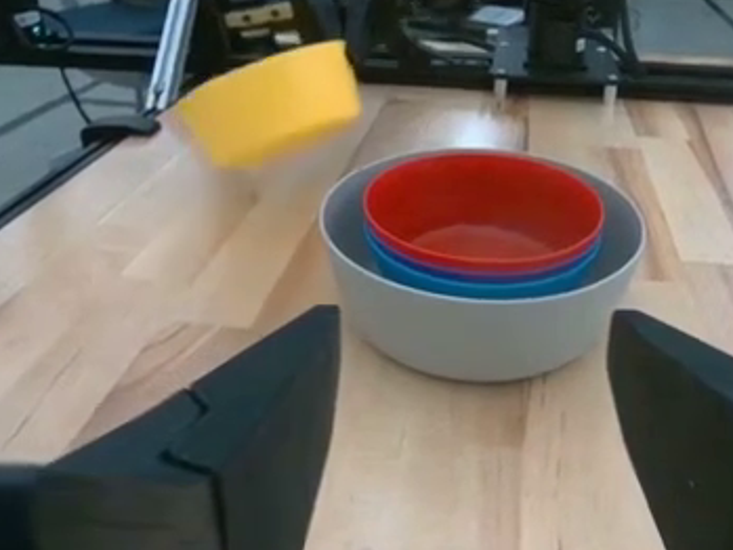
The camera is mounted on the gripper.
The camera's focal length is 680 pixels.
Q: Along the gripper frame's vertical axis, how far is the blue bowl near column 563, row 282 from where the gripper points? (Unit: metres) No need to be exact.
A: 0.07 m down.
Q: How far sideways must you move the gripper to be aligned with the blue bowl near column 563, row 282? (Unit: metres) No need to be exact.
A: 0.05 m right.
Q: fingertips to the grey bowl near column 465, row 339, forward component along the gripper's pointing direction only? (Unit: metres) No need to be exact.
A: Approximately 0.15 m.
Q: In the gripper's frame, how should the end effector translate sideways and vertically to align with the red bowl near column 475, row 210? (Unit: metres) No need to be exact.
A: 0.02 m right and 0.08 m down.
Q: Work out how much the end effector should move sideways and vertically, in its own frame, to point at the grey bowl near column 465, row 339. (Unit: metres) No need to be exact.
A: 0.01 m right and 0.09 m down.
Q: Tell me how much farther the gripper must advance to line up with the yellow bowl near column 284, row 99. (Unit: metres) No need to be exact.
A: Approximately 0.29 m.
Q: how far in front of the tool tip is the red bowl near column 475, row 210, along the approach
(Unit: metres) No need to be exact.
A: Approximately 0.26 m.
